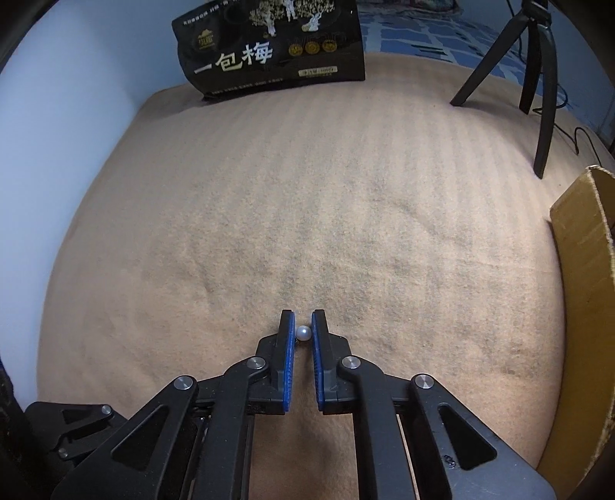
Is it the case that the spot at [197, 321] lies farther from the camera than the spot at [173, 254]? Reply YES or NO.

NO.

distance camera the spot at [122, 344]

0.149 metres.

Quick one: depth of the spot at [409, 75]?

0.211 metres.

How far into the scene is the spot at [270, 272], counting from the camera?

0.145 metres.

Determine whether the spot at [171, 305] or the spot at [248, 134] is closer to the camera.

The spot at [171, 305].

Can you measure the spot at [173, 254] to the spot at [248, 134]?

0.138 metres.

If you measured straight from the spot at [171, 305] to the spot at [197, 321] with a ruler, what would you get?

0.029 metres.

